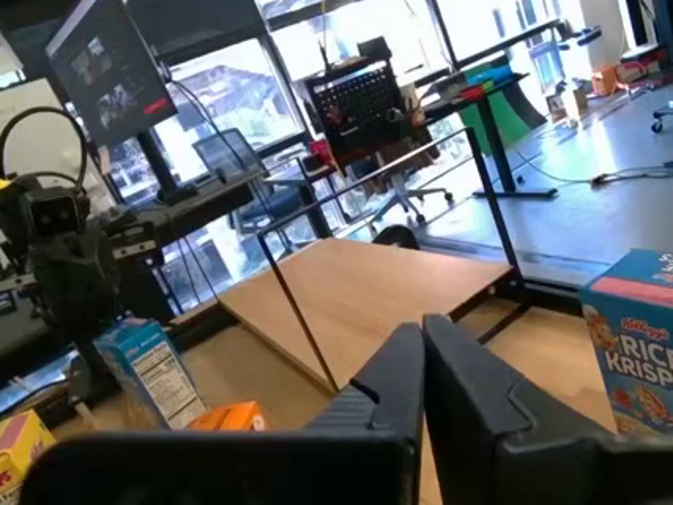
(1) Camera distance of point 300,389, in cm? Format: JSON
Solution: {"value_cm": 51.3}
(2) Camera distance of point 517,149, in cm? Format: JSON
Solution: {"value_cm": 448.8}
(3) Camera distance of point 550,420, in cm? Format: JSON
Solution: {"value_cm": 6.1}
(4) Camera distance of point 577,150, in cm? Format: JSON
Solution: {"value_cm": 384.0}
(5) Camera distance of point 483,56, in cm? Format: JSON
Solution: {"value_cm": 428.6}
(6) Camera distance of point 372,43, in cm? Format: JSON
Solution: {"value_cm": 254.3}
